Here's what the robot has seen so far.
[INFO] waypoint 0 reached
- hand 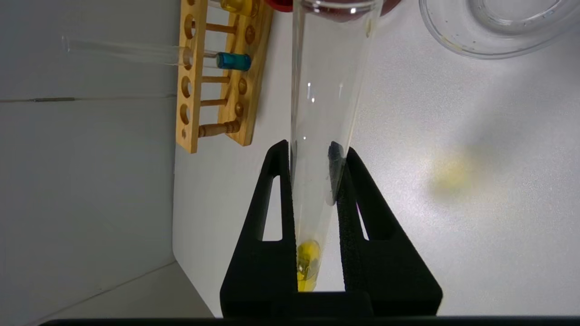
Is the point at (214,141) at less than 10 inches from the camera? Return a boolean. False
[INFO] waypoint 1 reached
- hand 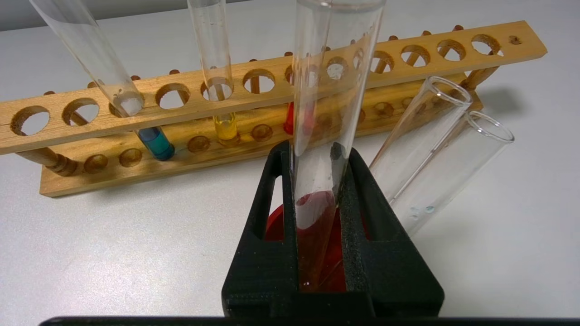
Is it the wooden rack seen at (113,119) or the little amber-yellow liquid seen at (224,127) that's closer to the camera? The wooden rack.
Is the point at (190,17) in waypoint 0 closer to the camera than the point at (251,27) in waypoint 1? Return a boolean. True
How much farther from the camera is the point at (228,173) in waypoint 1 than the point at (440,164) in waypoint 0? 2.0 inches.
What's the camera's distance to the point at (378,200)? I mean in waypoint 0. About 3.7 inches.
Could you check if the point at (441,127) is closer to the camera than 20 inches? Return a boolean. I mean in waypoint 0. True
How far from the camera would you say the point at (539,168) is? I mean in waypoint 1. About 11.1 inches.
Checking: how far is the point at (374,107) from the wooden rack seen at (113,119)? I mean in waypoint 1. About 8.9 inches.
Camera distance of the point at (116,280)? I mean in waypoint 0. About 24.8 inches.
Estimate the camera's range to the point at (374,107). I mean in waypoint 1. About 11.4 inches.
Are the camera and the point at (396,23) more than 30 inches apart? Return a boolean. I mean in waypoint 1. False
